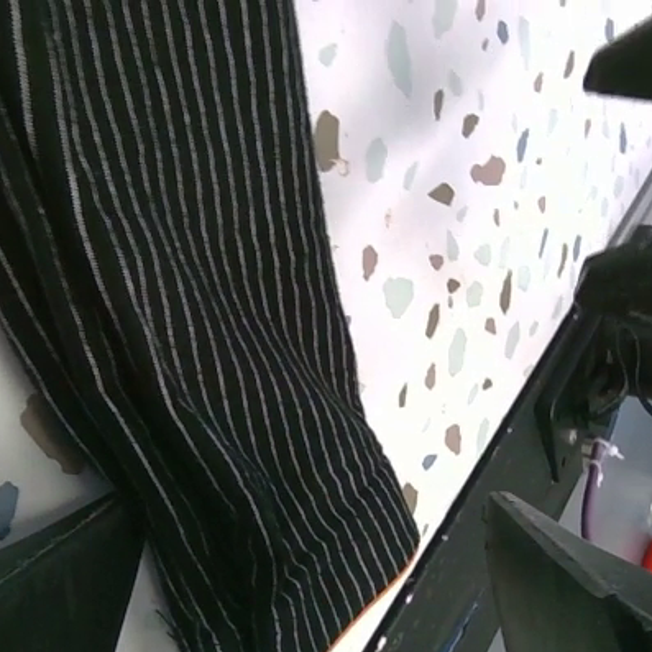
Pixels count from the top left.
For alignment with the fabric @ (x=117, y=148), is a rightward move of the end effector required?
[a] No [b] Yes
[a]
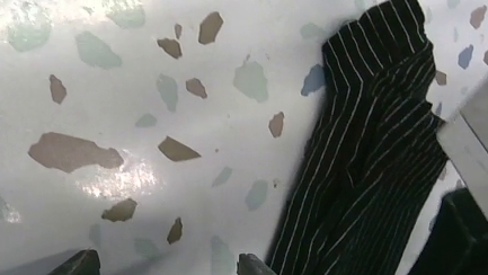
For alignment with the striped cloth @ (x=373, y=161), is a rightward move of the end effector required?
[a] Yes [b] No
[a]
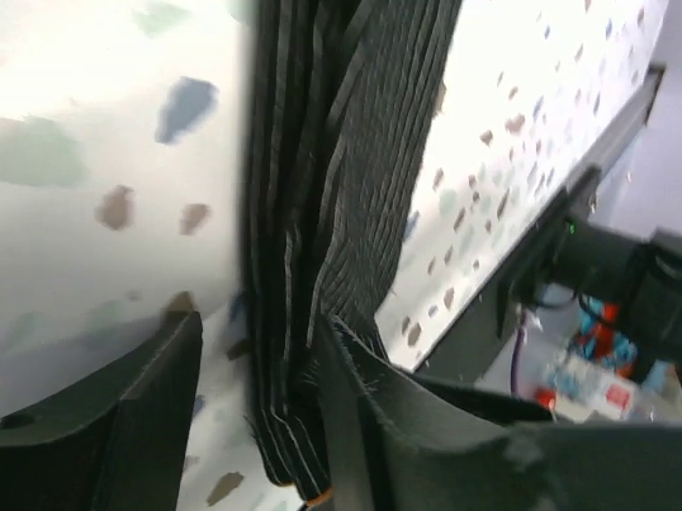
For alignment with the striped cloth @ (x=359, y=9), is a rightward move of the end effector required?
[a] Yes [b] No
[a]
